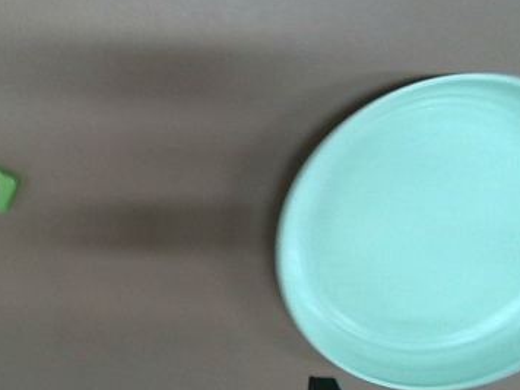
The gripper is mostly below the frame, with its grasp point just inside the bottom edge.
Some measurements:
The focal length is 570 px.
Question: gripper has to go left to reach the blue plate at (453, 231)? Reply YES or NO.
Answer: NO

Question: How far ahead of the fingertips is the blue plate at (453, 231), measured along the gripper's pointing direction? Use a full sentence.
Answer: Moving straight along its axis, the tool tip reaches the level of the blue plate at (453, 231) after 17.9 cm.

